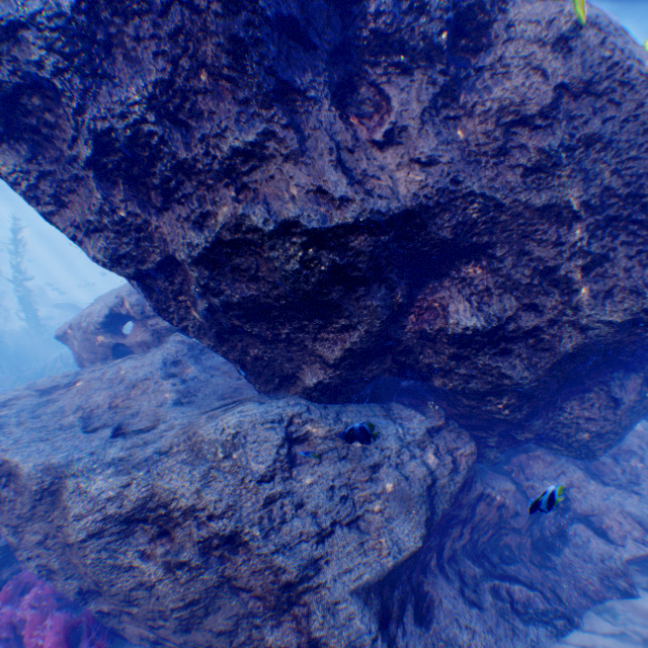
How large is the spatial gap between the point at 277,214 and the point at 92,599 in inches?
231

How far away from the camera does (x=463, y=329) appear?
3781mm

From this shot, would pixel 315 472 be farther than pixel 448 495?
No

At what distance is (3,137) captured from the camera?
328 cm

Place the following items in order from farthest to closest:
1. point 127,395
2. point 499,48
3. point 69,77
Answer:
point 127,395
point 499,48
point 69,77

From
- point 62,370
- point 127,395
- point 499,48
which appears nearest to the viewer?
point 499,48

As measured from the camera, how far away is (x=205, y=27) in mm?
2738

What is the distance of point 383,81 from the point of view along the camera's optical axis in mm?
3457

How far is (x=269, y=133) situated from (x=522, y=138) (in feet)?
8.50

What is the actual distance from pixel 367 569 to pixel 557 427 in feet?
12.2

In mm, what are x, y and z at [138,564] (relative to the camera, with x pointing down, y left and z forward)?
(2818, 2177, 3797)

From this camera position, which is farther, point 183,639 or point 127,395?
point 127,395

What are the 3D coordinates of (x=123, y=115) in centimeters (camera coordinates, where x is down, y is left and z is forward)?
(-196, 189, 305)

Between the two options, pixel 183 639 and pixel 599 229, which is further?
pixel 183 639

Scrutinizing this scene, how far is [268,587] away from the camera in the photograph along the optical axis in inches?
146

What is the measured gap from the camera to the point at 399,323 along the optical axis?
4.14 meters

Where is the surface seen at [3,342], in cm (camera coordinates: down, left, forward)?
(116, 1992, 2014)

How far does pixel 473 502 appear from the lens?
18.5 feet

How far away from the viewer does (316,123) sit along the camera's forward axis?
3.29 metres

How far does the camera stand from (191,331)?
4383 mm

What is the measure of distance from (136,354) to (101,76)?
15.3 ft

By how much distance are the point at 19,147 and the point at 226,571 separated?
16.7 feet

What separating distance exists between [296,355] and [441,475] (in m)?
2.83
